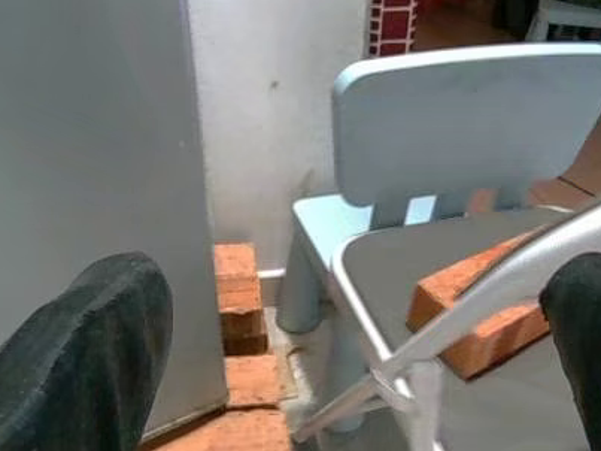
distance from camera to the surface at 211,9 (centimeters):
91.3
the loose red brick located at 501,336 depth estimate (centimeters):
55.4
